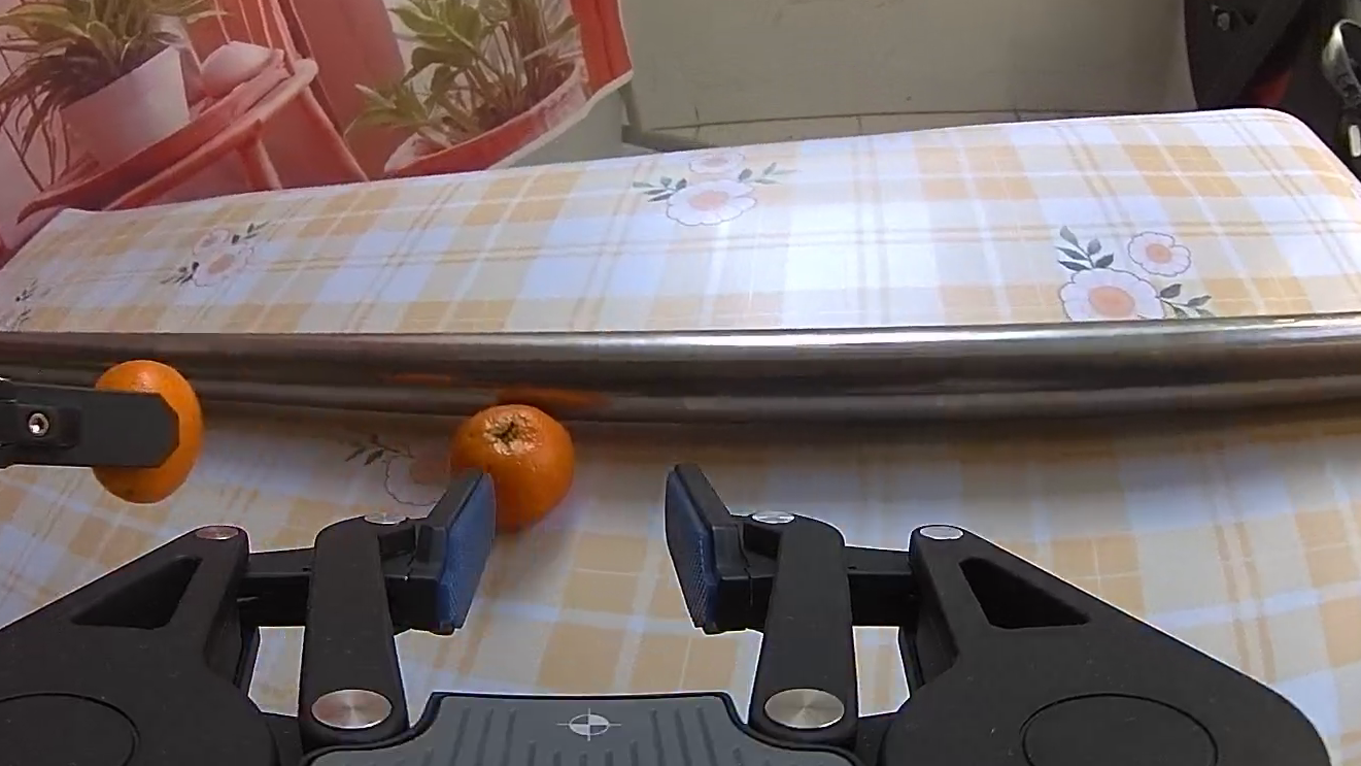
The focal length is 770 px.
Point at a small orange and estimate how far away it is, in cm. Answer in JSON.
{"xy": [520, 445], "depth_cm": 21.1}
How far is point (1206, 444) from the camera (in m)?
0.166
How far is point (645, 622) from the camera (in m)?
0.185
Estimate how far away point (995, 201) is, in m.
0.279
